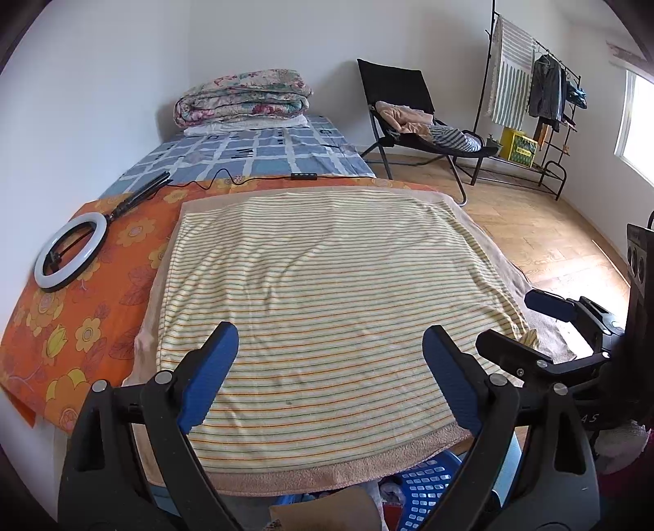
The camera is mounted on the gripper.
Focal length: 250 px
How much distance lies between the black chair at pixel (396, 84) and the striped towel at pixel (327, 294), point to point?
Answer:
approximately 67.9 inches
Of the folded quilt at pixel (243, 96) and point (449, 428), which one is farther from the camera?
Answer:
the folded quilt at pixel (243, 96)
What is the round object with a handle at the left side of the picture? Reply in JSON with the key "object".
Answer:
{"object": "ring light"}
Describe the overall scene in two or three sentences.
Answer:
This is a bedroom with white walls and a wood-look floor, where a bed area is covered in several patterned fabrics, with a striped cloth spread out in front. Behind it are a folded quilt, a reclining chair and a clothes rack near a bright window. Dark gripper arms with blue pads reach in from the bottom of the view.
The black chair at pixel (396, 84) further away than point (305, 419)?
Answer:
yes
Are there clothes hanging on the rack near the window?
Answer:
Yes, there are clothes hanging on the rack.
